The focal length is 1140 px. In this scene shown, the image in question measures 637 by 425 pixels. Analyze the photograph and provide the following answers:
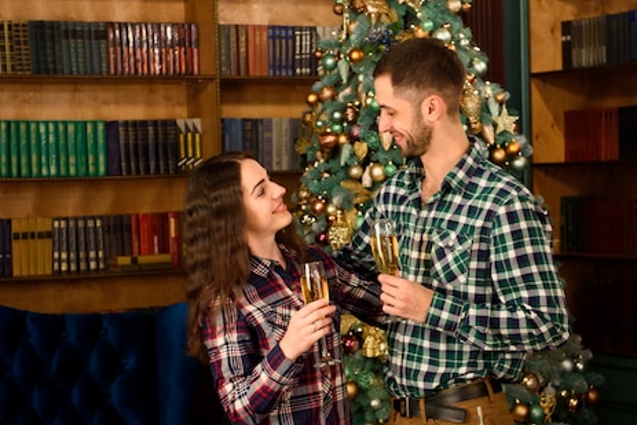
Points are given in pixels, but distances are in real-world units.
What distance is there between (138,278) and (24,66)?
109cm

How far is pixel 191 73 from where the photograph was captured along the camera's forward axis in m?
5.07

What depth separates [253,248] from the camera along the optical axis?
7.24 ft

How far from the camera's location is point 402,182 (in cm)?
251

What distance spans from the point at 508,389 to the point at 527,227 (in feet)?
4.88

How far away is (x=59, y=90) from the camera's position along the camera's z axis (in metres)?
5.07

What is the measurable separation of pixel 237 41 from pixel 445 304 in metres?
3.12

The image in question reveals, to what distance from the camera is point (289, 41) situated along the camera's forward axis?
5235mm

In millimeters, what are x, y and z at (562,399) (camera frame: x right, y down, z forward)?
(828, 637, 3892)

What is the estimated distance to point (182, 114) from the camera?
5284mm

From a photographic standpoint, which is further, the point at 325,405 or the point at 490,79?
the point at 490,79

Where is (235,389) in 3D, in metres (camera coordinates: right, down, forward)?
(-0.15, 0.32, 2.06)

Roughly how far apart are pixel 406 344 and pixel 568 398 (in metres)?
1.70

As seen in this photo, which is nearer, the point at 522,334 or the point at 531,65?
the point at 522,334

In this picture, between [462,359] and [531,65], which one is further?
[531,65]

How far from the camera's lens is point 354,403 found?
366 centimetres

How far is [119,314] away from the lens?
3088 millimetres

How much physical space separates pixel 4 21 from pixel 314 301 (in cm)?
316

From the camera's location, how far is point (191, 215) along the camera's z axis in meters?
2.20

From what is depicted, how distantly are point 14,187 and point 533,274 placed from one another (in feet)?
10.8

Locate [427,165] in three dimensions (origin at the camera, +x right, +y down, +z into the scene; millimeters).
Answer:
(230, -99, 2418)
